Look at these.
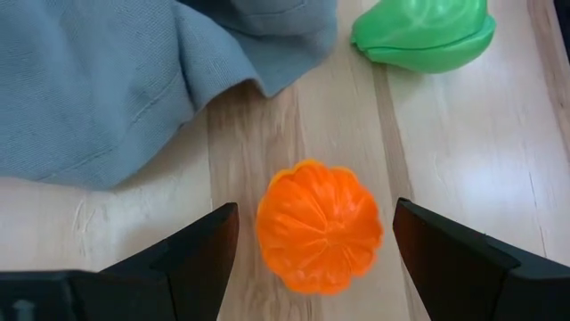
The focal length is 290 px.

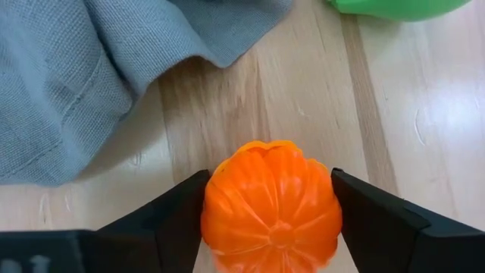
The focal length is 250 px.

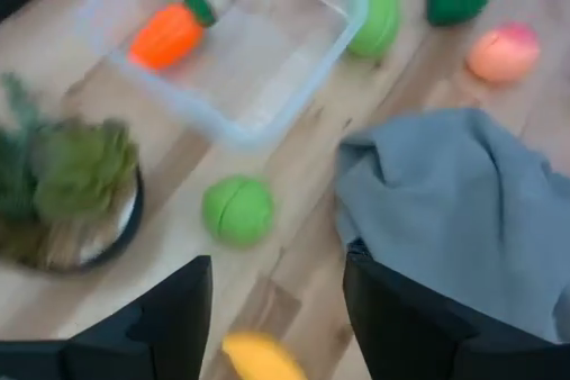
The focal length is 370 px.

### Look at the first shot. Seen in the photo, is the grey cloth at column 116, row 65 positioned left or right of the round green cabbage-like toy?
left

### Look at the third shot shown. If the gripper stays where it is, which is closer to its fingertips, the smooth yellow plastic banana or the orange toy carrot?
smooth yellow plastic banana

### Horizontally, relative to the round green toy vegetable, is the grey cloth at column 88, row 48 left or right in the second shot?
left

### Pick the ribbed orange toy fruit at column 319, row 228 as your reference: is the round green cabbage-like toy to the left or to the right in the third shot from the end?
right

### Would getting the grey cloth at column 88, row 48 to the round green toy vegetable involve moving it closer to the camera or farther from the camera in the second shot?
farther

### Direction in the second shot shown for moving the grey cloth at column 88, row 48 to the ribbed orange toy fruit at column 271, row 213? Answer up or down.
down

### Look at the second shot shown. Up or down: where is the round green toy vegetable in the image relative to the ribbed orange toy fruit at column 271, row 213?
up

